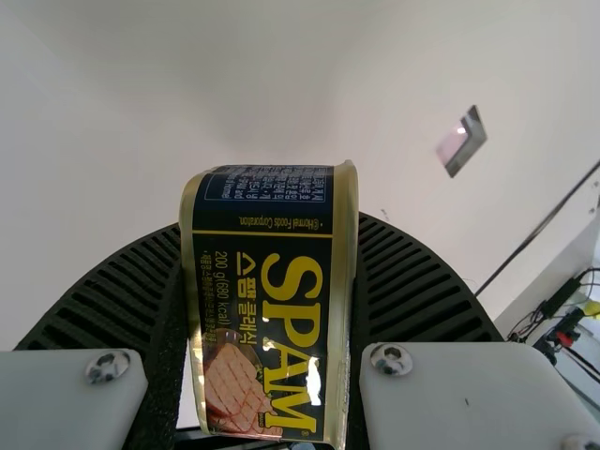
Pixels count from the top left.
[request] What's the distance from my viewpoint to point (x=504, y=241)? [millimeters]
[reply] 567
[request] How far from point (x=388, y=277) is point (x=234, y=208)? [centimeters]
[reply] 4.6
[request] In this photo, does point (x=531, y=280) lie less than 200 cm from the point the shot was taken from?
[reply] Yes.
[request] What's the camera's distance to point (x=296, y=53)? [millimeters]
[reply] 193
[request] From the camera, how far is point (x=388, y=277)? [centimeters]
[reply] 9.8
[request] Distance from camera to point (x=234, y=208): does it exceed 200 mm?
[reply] No.
